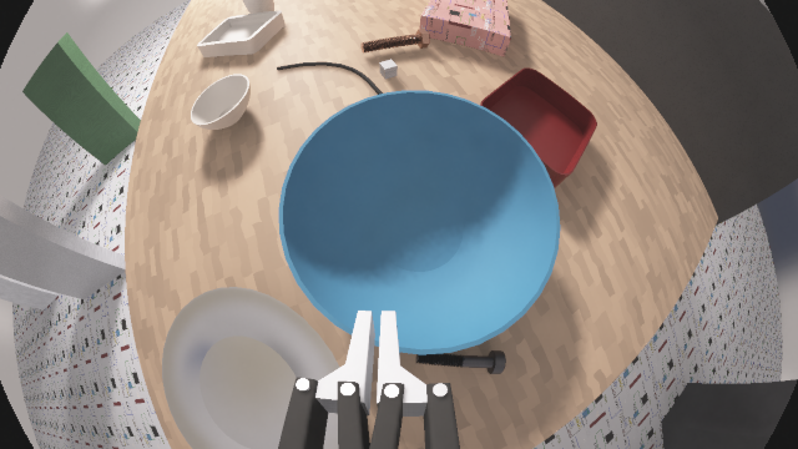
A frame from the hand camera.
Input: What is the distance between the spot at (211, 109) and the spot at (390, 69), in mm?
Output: 232
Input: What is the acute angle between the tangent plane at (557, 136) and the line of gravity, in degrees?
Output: 90
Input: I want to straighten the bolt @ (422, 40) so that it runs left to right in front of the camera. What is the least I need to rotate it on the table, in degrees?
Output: 19
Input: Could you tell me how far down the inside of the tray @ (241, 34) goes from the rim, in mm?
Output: 21
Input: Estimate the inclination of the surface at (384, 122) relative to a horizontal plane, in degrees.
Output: 64
